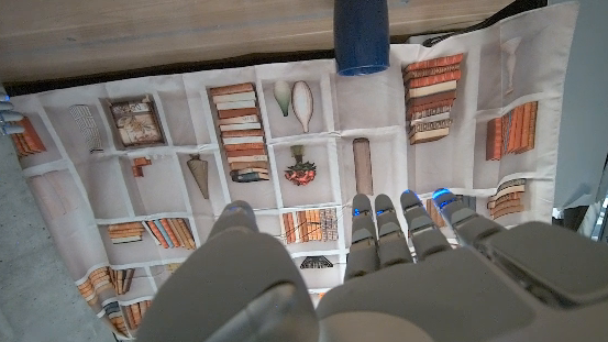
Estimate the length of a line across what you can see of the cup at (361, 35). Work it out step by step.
Physical span ≈ 7.8 cm
Edges: (334, 35), (389, 35)
Span in pixels = 389 − 334 = 55 px
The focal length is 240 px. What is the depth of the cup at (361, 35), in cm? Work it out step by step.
Distance = focal length × physical span / span in pixels = 240 × 7.8 / 55 = 34.0 cm
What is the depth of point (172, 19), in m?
0.402
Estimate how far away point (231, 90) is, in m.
0.680
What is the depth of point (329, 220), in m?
0.799
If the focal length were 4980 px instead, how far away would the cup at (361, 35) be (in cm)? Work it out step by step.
Distance = focal length × physical span / span in pixels = 4980 × 7.8 / 55 = 706.3 cm
